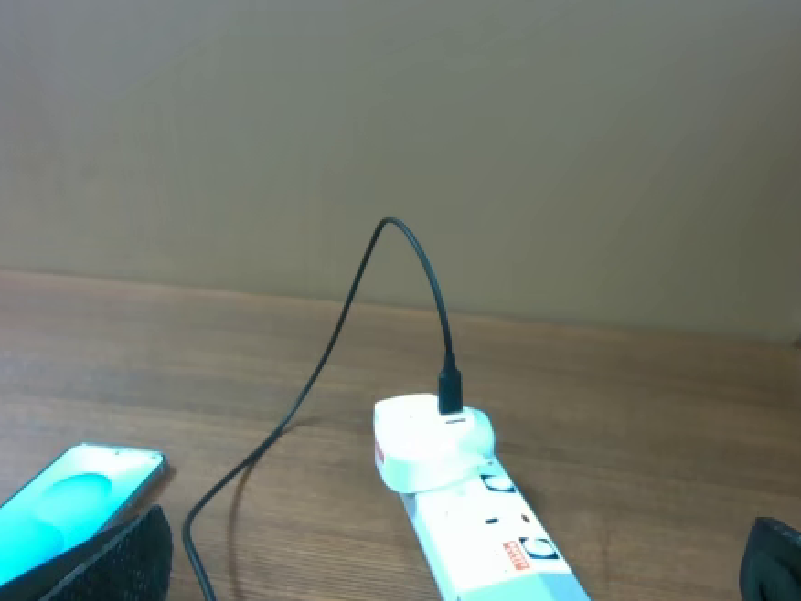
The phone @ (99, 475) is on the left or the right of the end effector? The phone @ (99, 475) lies to the gripper's left.
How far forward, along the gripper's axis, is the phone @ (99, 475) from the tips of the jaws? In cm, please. The gripper's remaining advance to be level with the phone @ (99, 475) is 22.0 cm.
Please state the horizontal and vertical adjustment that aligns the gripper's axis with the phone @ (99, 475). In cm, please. To center the phone @ (99, 475) on the tool axis, the gripper moves 22.2 cm to the left and 16.4 cm down.
